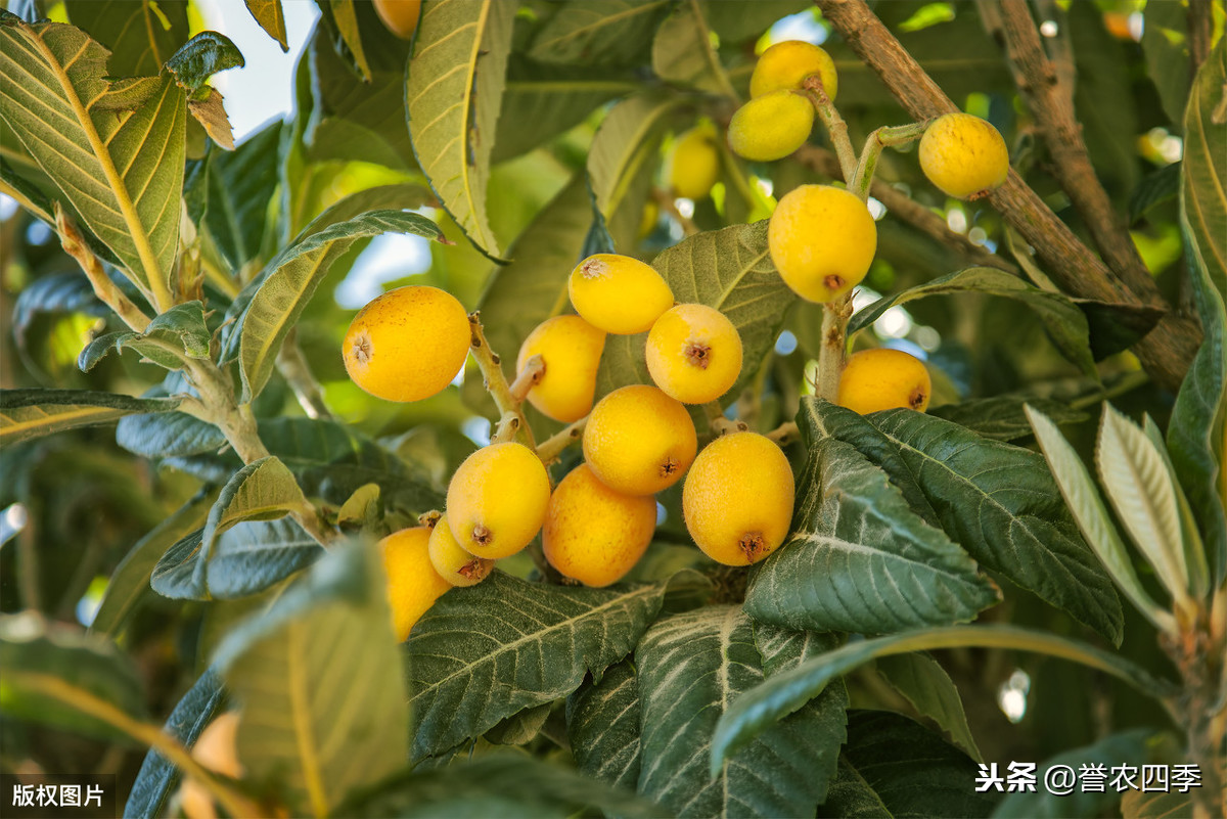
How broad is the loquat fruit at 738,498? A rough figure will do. 3 cm
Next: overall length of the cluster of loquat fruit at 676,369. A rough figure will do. 23 cm
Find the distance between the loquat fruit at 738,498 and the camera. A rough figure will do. 36 cm
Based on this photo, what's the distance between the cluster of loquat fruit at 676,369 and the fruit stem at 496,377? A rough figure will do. 7 cm
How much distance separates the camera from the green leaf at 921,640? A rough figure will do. 32 cm
